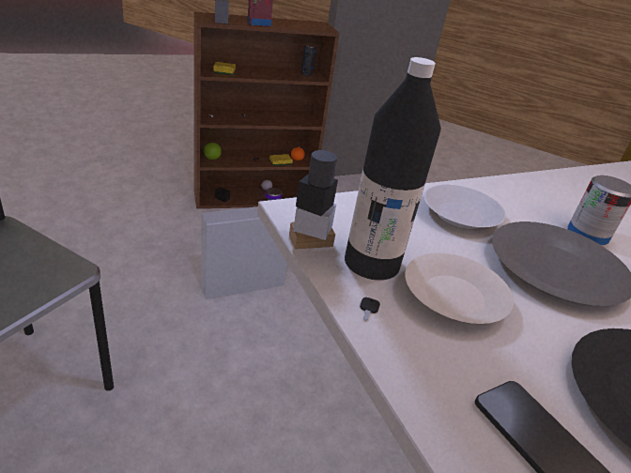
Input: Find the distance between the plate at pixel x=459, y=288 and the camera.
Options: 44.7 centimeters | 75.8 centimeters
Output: 75.8 centimeters
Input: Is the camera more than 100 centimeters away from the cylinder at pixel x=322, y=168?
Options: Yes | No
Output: No
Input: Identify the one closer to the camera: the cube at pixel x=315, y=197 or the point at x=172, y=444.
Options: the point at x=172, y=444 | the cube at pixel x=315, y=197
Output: the cube at pixel x=315, y=197
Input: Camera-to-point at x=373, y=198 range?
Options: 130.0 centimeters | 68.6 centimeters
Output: 68.6 centimeters
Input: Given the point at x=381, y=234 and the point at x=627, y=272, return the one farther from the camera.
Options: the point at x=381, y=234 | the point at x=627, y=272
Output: the point at x=627, y=272
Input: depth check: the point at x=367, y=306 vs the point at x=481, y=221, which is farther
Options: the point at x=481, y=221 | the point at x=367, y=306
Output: the point at x=481, y=221
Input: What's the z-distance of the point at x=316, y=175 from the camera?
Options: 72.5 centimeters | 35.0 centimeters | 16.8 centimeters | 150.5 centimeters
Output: 72.5 centimeters
